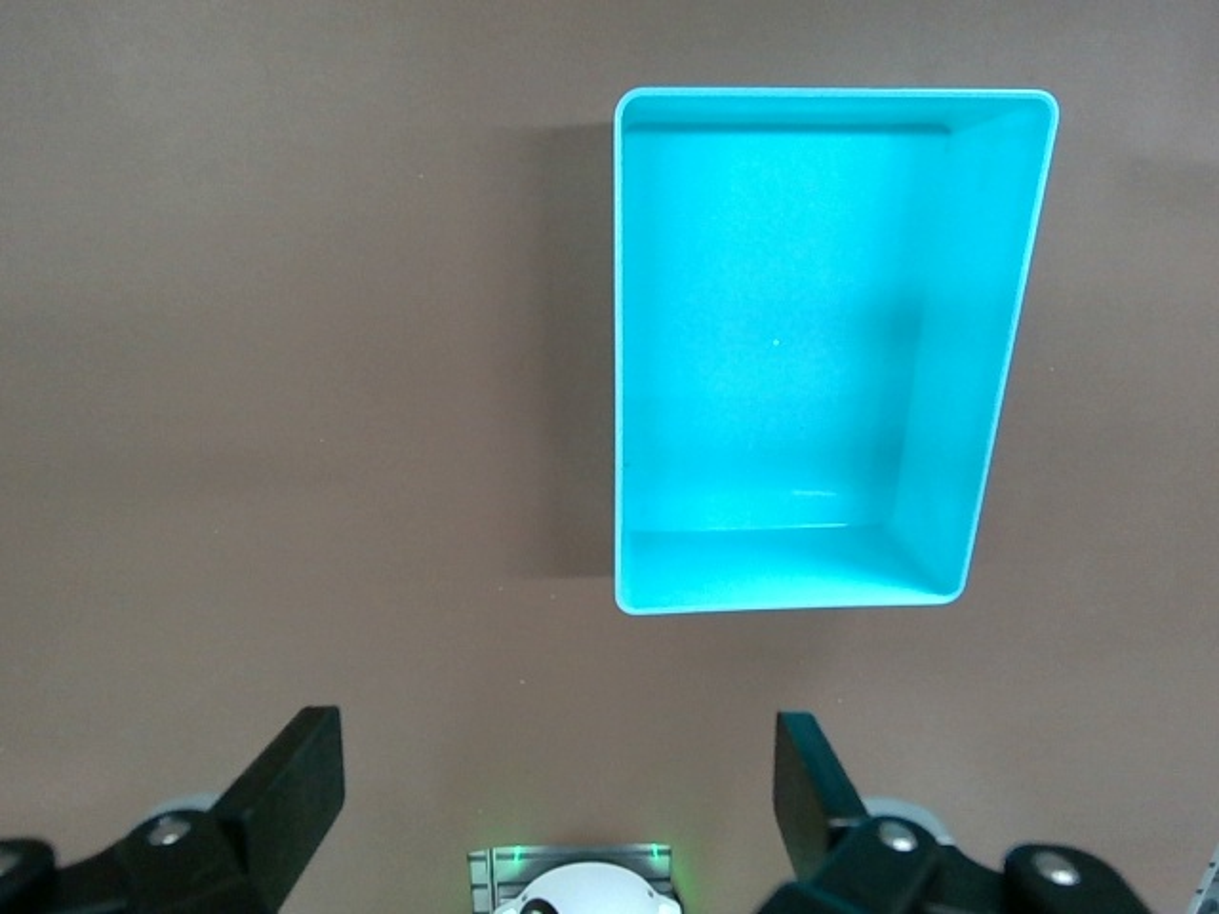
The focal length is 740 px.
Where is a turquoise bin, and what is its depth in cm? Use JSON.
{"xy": [823, 256], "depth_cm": 51.7}
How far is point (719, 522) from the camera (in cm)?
58.9
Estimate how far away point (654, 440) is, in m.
0.56
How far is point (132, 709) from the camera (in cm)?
62.1
